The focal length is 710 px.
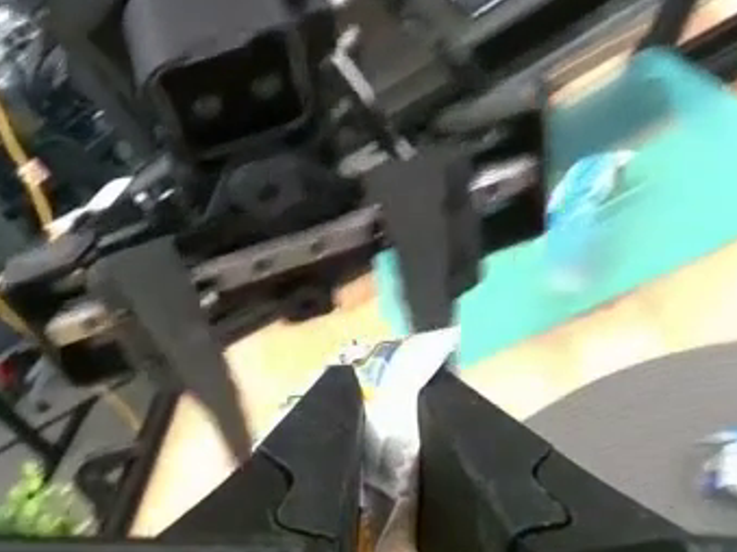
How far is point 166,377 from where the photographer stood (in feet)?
0.74

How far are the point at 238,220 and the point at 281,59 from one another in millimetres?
54

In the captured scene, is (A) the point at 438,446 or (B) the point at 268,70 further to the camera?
(B) the point at 268,70

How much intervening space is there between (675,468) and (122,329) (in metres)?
0.27

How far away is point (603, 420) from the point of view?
0.39 meters

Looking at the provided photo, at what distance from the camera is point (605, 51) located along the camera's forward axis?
80.1 cm

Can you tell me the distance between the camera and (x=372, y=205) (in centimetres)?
23.5

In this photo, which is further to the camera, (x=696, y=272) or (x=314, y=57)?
(x=696, y=272)

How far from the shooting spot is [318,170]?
0.23 m

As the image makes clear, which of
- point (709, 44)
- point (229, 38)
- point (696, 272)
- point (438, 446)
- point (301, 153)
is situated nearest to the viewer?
point (438, 446)

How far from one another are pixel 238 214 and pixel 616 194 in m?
0.37

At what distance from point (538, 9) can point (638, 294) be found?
0.50 metres

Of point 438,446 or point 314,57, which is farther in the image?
point 314,57

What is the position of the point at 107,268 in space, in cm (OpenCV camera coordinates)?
(-7.9, -0.2, 20.6)

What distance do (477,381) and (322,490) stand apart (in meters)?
0.42

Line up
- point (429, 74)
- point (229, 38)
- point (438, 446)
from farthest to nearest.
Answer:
point (429, 74), point (229, 38), point (438, 446)

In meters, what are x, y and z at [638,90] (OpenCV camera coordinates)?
(0.205, -0.143, 0.565)

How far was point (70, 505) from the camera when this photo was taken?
441 mm

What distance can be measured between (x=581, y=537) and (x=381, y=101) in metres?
0.55

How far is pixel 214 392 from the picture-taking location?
0.615ft

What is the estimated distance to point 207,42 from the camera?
0.19 m

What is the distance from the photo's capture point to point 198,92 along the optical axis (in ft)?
0.66

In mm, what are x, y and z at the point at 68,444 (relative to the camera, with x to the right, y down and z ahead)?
(-1251, 703, 2807)
